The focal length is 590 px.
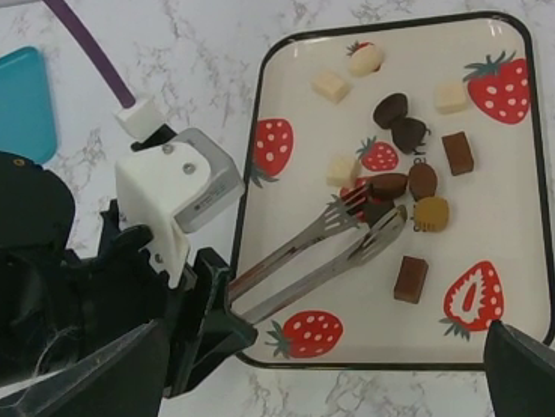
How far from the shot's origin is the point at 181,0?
2.418 feet

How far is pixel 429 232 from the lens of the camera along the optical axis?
1.602 ft

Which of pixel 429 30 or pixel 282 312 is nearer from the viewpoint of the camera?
pixel 282 312

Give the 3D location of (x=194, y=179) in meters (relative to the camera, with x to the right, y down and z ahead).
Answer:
(-0.040, -0.013, 0.294)

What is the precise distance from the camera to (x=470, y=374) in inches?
16.73

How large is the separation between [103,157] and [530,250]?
0.441 meters

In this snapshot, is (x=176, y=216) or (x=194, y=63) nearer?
(x=176, y=216)

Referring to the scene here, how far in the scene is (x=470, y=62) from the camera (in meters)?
0.561

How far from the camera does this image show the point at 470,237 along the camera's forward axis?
0.476 metres

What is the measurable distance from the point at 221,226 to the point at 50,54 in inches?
14.28

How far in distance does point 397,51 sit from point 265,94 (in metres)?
0.140

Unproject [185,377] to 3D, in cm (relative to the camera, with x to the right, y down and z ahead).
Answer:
(-5.5, 10.2, 35.3)

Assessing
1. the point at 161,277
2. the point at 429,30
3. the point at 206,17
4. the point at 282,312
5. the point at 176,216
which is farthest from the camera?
the point at 206,17

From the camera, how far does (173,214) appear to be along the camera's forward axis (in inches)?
11.38

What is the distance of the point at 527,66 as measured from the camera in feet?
1.752

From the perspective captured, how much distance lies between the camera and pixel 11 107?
728 mm

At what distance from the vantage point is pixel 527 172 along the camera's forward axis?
48.8 centimetres

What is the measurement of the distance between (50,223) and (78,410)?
0.160 metres

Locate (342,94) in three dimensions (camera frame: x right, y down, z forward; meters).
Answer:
(0.064, -0.111, 0.584)

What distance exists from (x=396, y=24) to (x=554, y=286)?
31.9cm

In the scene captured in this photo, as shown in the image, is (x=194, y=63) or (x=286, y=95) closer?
(x=286, y=95)

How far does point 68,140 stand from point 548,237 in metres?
0.507

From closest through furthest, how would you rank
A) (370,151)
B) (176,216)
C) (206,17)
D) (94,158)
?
(176,216) < (370,151) < (94,158) < (206,17)
